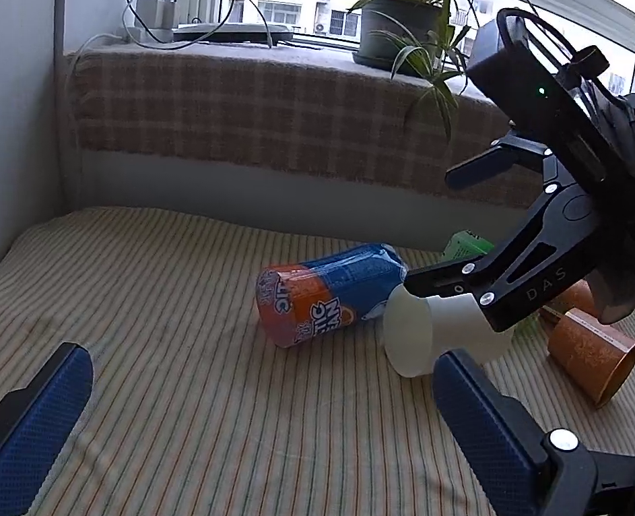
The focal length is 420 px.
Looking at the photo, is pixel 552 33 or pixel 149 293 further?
pixel 149 293

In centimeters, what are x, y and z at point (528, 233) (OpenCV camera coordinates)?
(10.6, -1.1, 18.9)

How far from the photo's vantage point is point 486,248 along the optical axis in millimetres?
417

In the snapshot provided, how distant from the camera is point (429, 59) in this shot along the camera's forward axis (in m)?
0.42

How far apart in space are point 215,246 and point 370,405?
9.58 inches

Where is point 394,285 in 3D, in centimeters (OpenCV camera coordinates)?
(6.5, 2.4, 34.6)

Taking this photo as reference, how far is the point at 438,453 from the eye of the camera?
0.26 metres

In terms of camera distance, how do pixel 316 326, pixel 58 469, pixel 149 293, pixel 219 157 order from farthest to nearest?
pixel 219 157
pixel 149 293
pixel 316 326
pixel 58 469

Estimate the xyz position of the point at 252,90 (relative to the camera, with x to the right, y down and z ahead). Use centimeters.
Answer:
(-7.2, -19.5, 45.2)

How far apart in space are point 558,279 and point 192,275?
319 mm

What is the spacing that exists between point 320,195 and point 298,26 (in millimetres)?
857

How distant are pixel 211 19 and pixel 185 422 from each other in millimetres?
1158

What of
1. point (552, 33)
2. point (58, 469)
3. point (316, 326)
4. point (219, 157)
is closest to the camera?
point (552, 33)

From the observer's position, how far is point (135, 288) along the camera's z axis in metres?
0.35

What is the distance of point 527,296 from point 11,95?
0.50m

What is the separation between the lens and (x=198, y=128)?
18.55 inches

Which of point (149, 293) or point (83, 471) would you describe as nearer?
point (83, 471)

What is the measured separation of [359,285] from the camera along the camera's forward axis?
329mm

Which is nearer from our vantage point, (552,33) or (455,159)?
(552,33)

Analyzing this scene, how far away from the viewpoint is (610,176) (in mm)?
141

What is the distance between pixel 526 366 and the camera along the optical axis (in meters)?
0.35

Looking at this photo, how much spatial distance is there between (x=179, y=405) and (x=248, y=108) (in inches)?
13.62

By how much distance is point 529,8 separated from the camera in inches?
42.16
